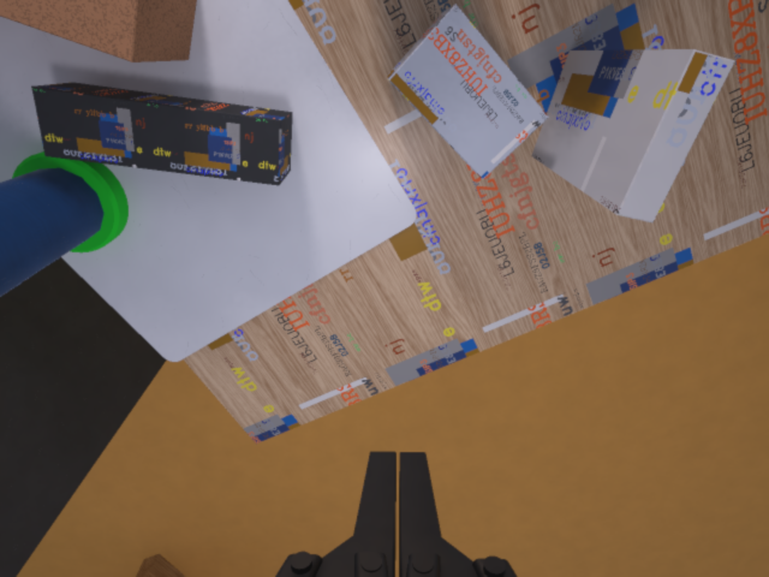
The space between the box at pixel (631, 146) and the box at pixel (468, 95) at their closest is 2.1 cm.
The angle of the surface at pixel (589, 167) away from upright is 0°.
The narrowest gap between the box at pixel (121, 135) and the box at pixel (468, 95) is 8.3 cm.
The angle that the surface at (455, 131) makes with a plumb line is 90°.
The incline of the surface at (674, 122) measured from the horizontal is 0°.
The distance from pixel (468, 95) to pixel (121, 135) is 25.4 cm.
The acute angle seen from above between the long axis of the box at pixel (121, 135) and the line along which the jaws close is 8°.
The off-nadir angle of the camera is 27°.
